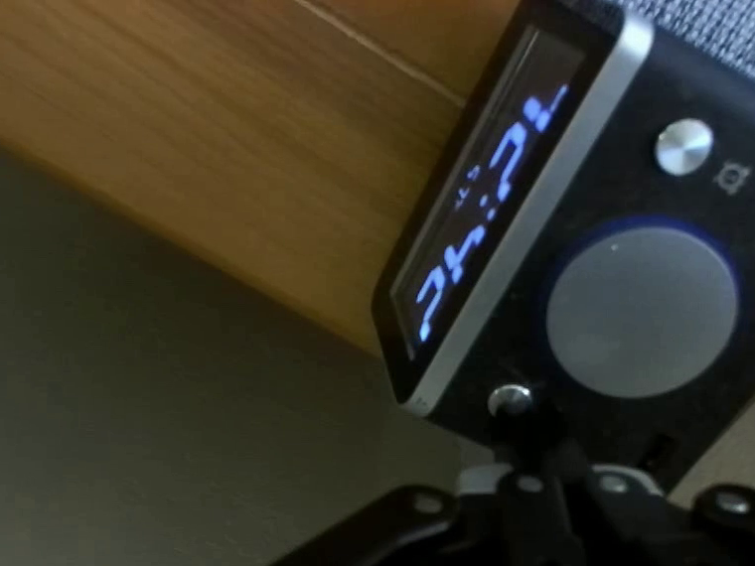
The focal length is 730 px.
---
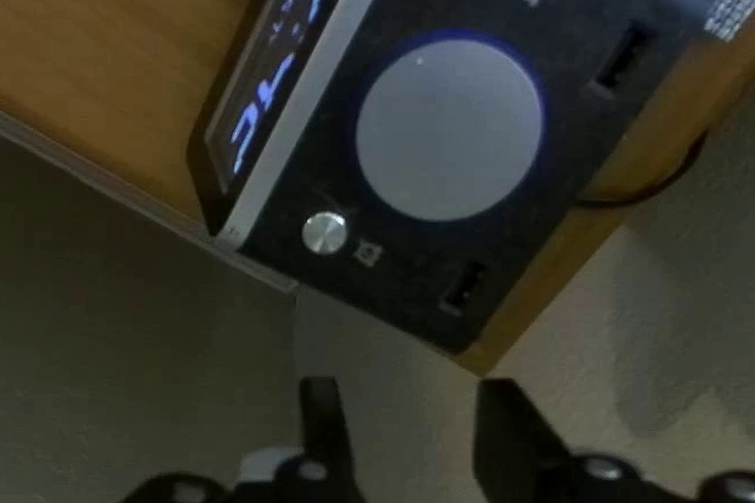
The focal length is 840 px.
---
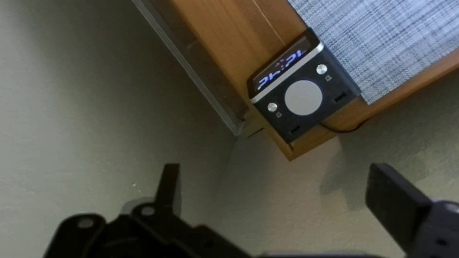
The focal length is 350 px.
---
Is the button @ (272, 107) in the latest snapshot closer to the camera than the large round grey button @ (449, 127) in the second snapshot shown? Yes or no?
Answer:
No.
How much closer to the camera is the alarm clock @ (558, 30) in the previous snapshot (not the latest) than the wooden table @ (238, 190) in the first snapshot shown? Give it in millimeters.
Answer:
46
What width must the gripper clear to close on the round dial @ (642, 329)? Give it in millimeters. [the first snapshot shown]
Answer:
39
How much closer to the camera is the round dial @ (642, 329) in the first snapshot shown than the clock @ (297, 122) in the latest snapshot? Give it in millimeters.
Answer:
235
